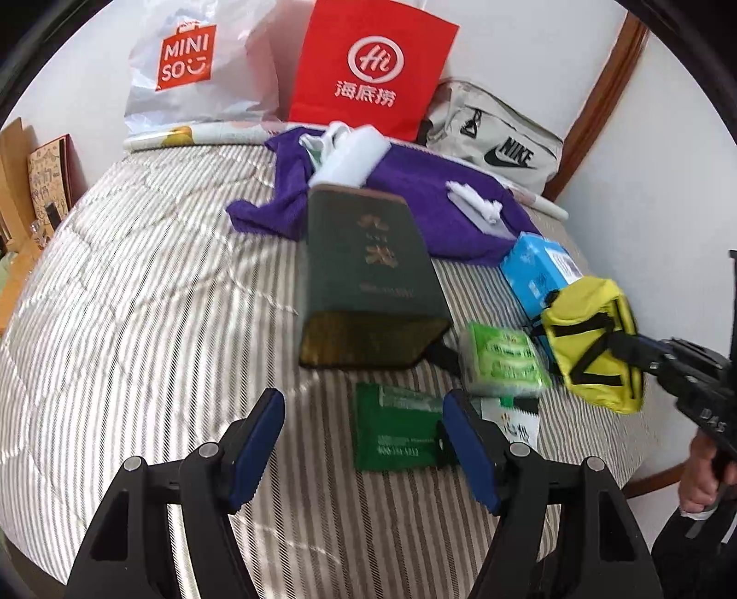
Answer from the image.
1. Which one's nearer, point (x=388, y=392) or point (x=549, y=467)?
point (x=549, y=467)
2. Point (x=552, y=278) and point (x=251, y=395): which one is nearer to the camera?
point (x=251, y=395)
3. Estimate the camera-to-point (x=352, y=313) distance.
about 12.9 cm
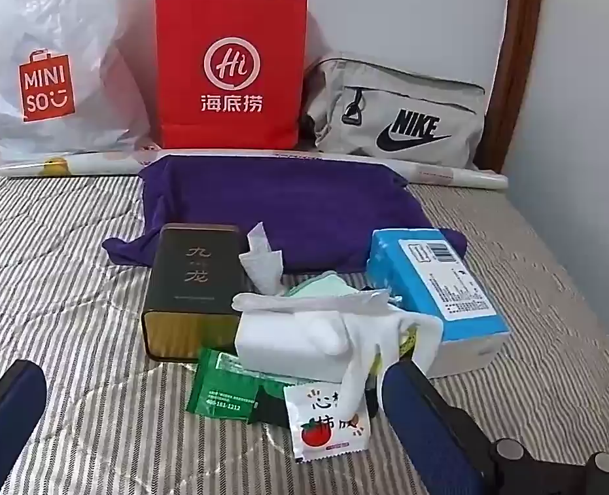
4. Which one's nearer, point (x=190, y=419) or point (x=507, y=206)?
point (x=190, y=419)
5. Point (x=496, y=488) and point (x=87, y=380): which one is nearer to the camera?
point (x=496, y=488)
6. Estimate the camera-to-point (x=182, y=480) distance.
about 23.7 cm
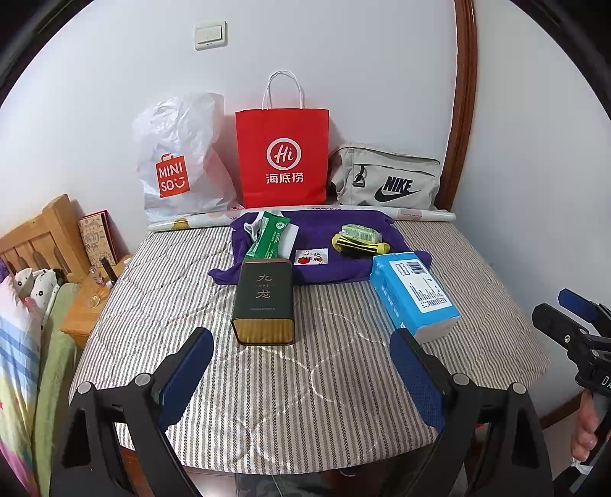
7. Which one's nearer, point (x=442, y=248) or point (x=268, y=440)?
point (x=268, y=440)
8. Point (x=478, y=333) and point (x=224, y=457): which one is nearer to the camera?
point (x=224, y=457)
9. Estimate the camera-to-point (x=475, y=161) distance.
about 57.9 cm
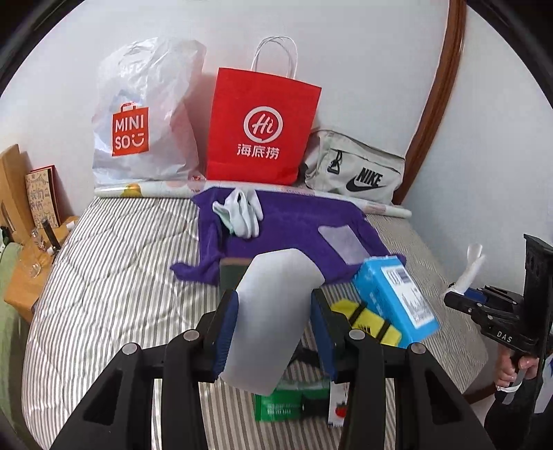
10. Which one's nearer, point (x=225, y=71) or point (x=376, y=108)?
point (x=225, y=71)
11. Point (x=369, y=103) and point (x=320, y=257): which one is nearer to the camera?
point (x=320, y=257)
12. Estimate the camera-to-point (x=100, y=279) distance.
about 23.3 cm
